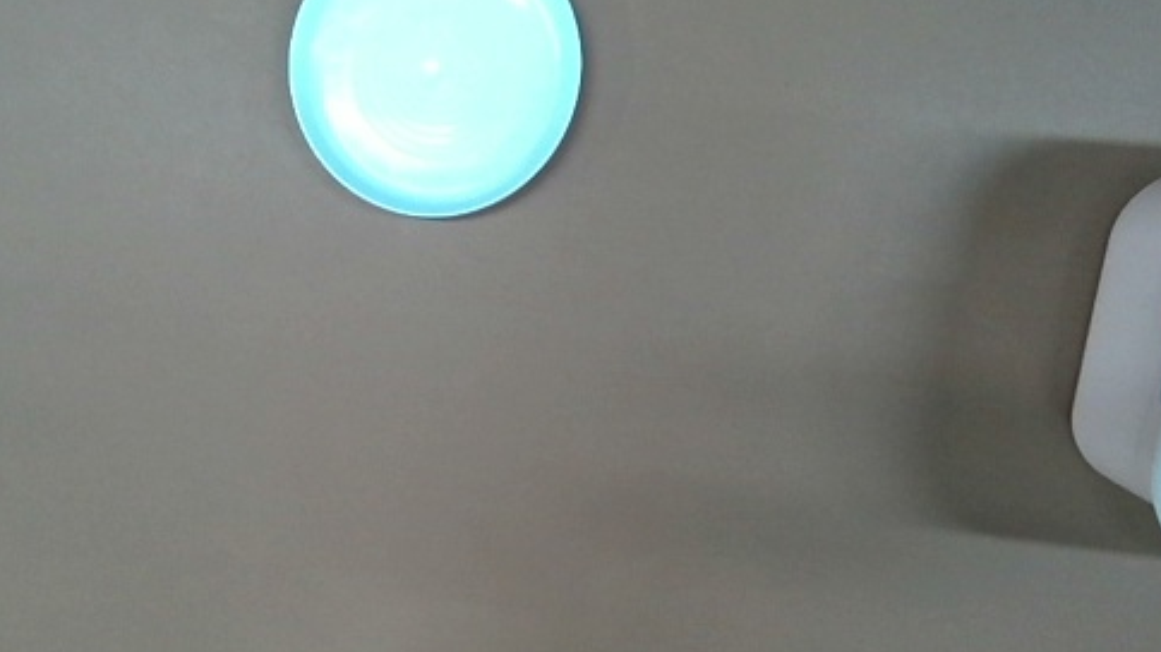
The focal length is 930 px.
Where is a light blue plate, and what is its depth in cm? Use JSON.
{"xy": [435, 56], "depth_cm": 59.2}
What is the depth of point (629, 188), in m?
0.598
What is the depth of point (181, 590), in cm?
67.2
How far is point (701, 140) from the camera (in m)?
0.589
